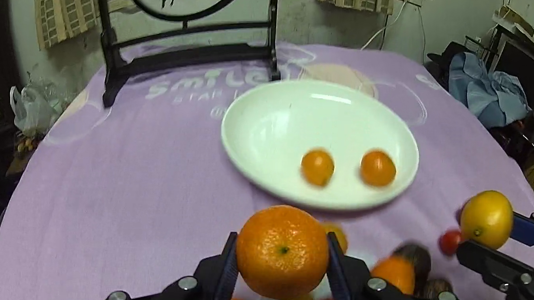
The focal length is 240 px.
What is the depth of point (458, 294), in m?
0.182
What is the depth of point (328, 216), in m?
0.246
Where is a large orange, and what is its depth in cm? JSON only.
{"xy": [282, 243], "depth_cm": 9.6}
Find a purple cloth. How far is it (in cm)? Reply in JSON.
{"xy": [133, 191], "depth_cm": 24.5}
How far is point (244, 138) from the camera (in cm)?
30.9
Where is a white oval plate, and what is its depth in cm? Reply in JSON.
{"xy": [275, 122], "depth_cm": 34.6}
